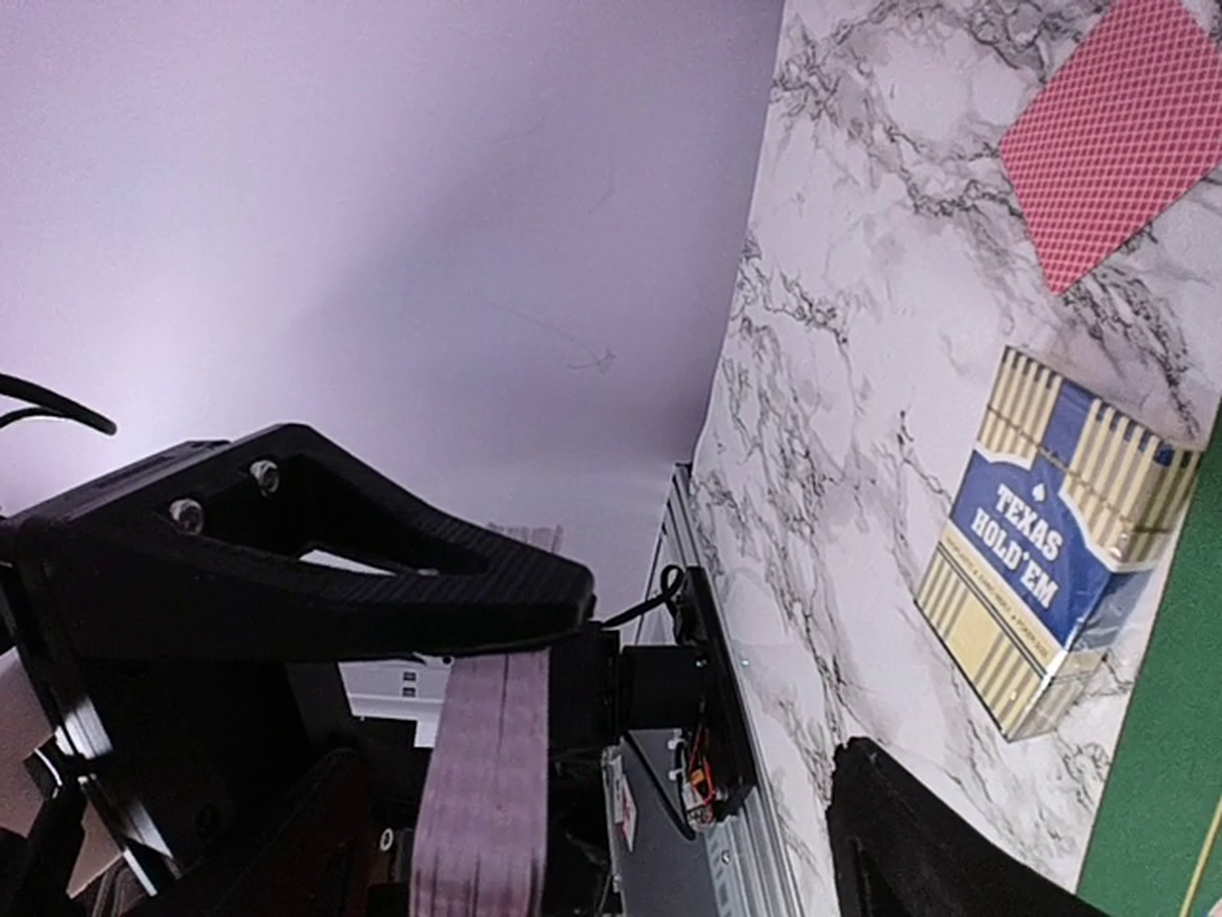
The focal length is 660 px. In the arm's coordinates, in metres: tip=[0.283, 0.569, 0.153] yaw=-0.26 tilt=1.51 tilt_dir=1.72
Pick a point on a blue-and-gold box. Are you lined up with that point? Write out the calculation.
Blue-and-gold box: at (1072, 497)
Going straight down, the gripper lands at: (602, 786)
Error right in the image ≈ 0.014 m
Error up in the image ≈ 0.055 m
Image right, in the arm's axes = (cos(yaw), sin(yaw)) = (cos(-0.26), sin(-0.26)) = (0.966, -0.257)
Image up, in the arm's axes = (-sin(yaw), cos(yaw)) = (0.257, 0.966)
Move = error right × image right + error up × image up = 0.014 × (0.966, -0.257) + 0.055 × (0.257, 0.966) = (0.028, 0.050) m
Goal = tip + move = (0.283, 0.569) + (0.028, 0.050) = (0.311, 0.619) m
Distance to move = √(0.028² + 0.050²) = 0.057 m
Lined up (within 0.02 m)? 0.057 ≥ 0.02, so no
